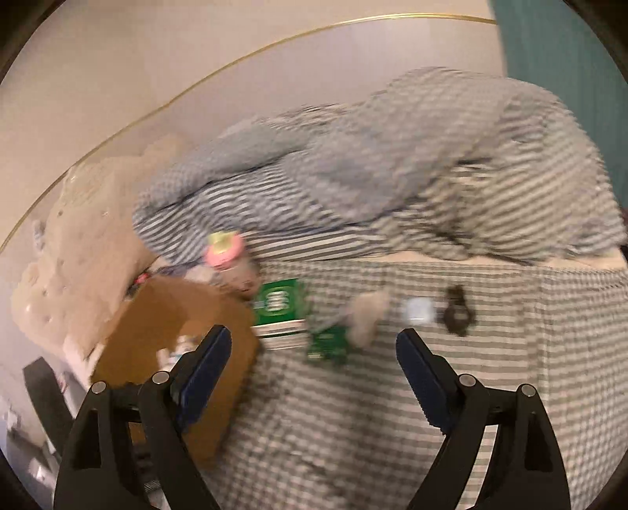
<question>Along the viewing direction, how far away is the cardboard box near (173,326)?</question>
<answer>45.7 centimetres.</answer>
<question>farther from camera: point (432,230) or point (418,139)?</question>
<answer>Point (432,230).</answer>
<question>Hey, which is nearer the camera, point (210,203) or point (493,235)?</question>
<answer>Point (493,235).</answer>
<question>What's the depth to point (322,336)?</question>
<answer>37.0 centimetres.</answer>
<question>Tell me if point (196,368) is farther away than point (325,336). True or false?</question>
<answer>False.</answer>
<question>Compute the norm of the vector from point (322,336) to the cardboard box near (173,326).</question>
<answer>33.6 centimetres.</answer>
